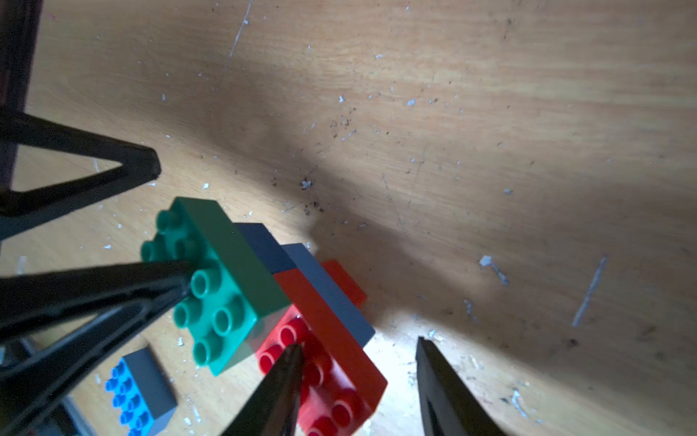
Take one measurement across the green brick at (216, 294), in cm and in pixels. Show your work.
Actual span: about 6.1 cm
Opposite edges: (159, 212), (255, 350)
Span in pixels = sqrt((255 - 159)^2 + (350 - 212)^2) = 168 px
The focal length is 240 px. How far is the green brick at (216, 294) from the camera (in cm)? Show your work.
Distance = focal length * actual span / span in pixels = 240 * 6.1 / 168 = 8.7 cm
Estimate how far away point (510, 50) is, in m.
0.121
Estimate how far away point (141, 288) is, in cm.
8.3
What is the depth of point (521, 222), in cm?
11.7
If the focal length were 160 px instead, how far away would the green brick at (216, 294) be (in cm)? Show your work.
Distance = focal length * actual span / span in pixels = 160 * 6.1 / 168 = 5.8 cm
